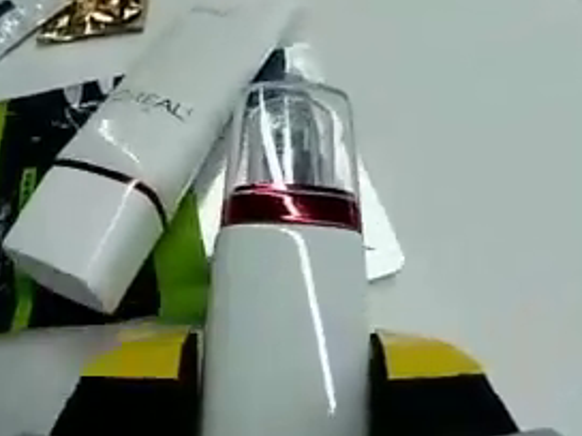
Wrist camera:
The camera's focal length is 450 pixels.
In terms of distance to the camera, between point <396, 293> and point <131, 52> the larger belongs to point <131, 52>.
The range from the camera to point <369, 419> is 9.6 centimeters.
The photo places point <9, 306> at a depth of 13.6 centimeters.
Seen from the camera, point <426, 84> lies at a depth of 20.4 centimeters.
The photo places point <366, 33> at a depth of 22.1 centimeters.
